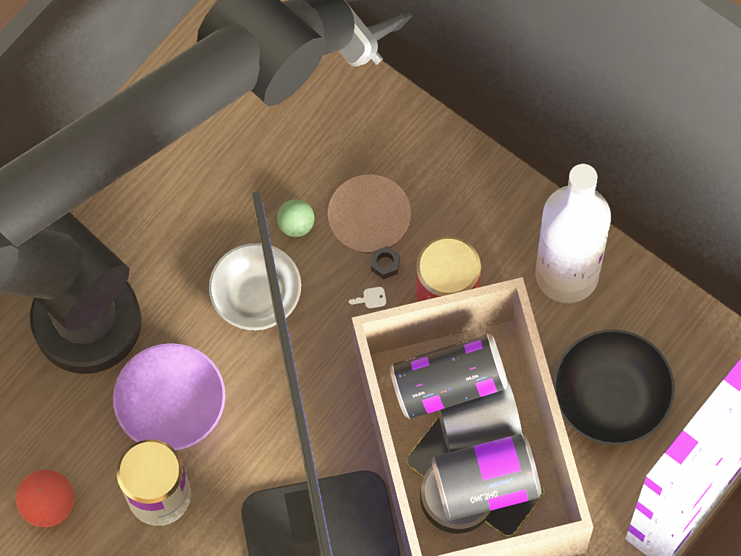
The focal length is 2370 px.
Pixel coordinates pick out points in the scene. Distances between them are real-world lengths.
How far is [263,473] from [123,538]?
17.7cm

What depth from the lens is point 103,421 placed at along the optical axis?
2773 millimetres

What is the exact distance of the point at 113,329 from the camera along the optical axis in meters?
2.775

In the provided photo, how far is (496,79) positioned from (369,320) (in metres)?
0.412

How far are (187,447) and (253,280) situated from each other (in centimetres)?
21.8

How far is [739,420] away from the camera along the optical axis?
8.089ft

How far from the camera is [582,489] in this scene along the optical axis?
102.75 inches

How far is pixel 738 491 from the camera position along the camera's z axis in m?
3.470

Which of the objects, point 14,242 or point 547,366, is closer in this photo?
point 14,242

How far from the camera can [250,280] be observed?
2.825 metres

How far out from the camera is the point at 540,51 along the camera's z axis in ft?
9.062

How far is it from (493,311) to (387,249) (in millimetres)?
158

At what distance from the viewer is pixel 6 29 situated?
2.588 metres

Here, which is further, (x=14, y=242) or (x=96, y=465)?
(x=96, y=465)

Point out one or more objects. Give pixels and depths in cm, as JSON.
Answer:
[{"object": "nut", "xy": [382, 254], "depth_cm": 282.5}, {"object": "ball", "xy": [295, 218], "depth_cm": 280.8}]

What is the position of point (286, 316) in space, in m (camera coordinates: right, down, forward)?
(-0.098, 0.045, 2.779)

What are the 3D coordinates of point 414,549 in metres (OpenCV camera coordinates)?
(0.048, 0.297, 2.591)
